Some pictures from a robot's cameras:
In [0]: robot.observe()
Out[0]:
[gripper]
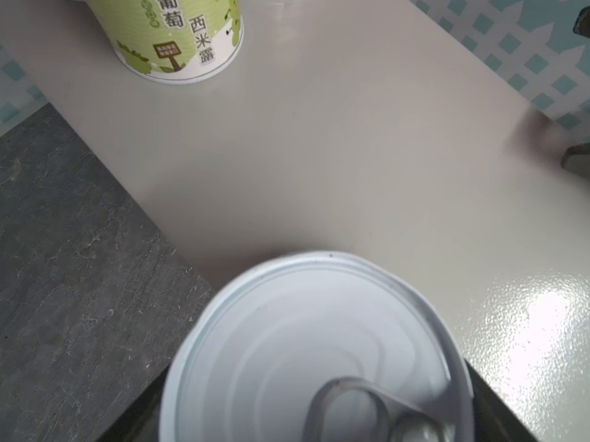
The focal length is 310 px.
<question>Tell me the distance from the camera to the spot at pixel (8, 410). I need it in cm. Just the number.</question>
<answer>44</answer>
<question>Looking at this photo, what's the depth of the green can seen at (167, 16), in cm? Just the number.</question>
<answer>13</answer>
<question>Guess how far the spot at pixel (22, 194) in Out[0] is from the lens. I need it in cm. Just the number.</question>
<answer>51</answer>
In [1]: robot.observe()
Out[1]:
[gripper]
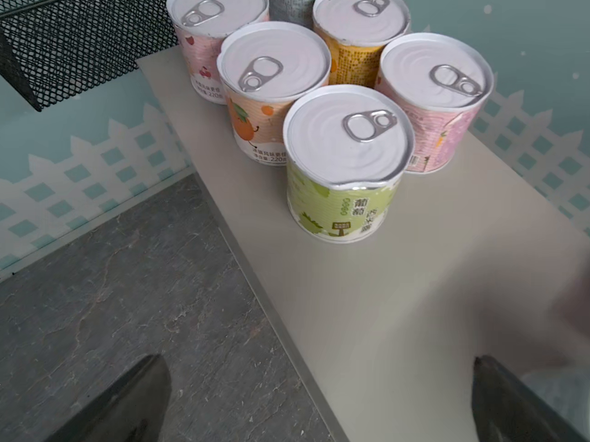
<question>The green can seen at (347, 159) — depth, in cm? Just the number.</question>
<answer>16</answer>
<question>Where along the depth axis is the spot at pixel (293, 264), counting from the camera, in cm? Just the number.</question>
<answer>20</answer>
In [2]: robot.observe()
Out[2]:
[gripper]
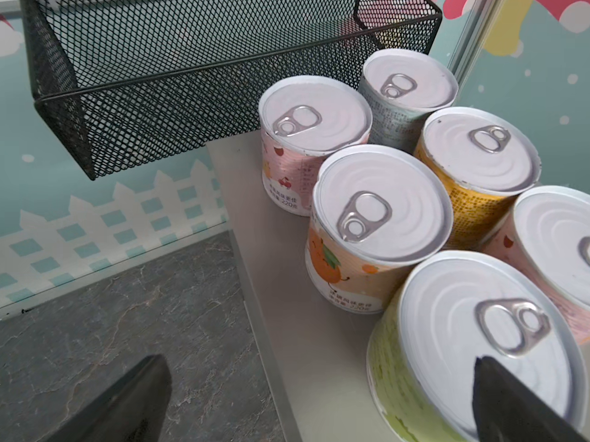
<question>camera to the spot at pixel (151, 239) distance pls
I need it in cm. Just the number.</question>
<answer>61</answer>
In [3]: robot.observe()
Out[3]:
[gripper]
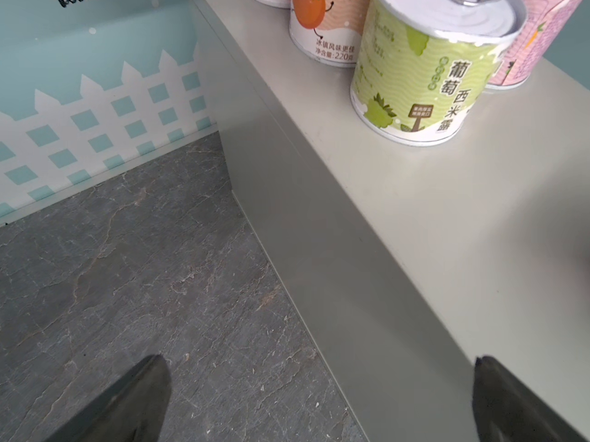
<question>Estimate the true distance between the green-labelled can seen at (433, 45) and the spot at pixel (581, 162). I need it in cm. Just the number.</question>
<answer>13</answer>
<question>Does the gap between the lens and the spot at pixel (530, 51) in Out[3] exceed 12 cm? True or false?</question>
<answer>True</answer>
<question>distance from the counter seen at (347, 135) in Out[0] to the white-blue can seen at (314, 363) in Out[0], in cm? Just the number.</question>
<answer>12</answer>
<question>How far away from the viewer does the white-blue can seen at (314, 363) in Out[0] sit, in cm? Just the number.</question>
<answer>8</answer>
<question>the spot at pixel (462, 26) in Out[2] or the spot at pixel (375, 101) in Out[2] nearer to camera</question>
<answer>spot at pixel (375, 101) in Out[2]</answer>
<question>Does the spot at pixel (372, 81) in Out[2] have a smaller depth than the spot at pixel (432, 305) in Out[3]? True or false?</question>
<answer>False</answer>
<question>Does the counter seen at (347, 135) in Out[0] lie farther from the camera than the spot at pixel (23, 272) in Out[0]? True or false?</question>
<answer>False</answer>
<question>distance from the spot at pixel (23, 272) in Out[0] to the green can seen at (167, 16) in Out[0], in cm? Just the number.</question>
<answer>51</answer>
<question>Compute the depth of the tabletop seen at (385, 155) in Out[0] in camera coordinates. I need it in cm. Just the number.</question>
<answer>17</answer>
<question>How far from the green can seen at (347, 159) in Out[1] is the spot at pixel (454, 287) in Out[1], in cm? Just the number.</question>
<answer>11</answer>
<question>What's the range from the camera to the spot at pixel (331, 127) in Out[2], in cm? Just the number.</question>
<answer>19</answer>
